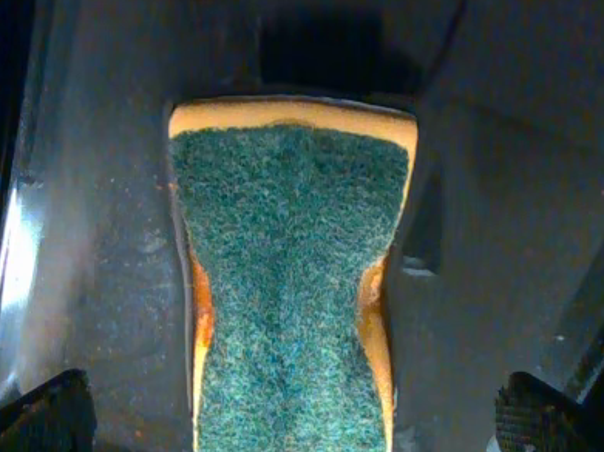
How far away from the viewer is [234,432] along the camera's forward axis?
125 millimetres

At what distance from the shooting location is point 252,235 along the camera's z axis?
0.370ft

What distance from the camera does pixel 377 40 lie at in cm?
12.4

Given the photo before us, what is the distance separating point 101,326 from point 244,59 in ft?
0.29

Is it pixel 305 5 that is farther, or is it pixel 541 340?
pixel 541 340

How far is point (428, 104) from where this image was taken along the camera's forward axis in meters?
0.13

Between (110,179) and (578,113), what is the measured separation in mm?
125

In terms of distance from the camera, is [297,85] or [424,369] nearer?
[297,85]

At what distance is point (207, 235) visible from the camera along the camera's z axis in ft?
0.37

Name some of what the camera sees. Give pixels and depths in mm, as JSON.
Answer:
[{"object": "sponge", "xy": [289, 298], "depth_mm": 117}]

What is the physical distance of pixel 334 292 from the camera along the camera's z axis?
11.7 centimetres

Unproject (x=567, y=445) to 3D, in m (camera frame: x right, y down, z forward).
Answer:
(0.039, 0.032, 0.073)

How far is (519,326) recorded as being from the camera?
0.15m

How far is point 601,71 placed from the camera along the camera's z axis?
0.409 ft

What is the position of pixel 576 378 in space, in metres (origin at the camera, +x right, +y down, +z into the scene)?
(0.085, 0.047, 0.153)

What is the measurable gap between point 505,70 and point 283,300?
0.262 ft

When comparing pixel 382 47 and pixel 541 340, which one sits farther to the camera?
pixel 541 340
